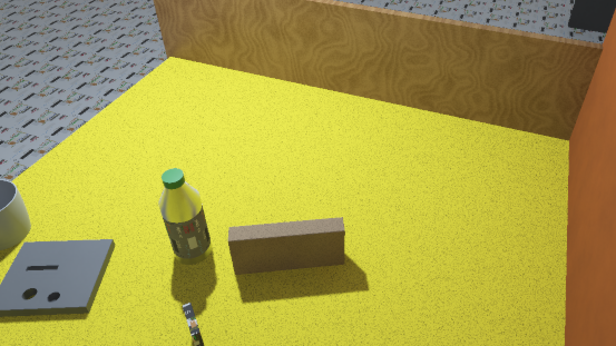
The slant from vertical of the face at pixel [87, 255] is 90 degrees.
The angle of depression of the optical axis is 43 degrees.
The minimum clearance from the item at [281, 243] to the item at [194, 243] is 4.5 cm.
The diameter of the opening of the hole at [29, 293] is 2.0 cm.
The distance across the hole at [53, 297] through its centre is 1.7 cm.
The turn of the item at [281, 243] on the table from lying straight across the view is 4 degrees.
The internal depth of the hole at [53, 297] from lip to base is 1.1 cm.
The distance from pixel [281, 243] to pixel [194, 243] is 13.6 cm.
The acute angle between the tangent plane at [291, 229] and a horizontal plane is 2 degrees.
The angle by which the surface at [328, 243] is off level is 90 degrees.
